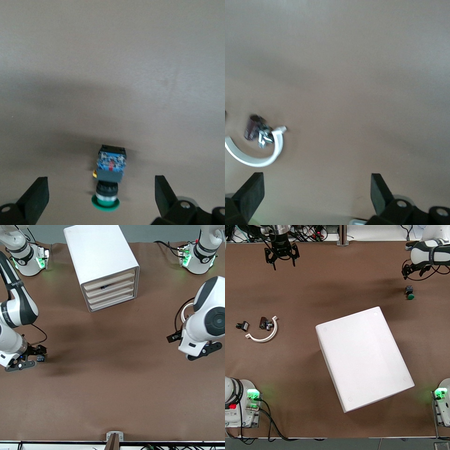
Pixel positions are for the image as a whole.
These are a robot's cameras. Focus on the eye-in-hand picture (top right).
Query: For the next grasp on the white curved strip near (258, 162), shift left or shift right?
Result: left
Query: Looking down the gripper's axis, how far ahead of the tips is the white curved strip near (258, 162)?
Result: about 31.1 cm
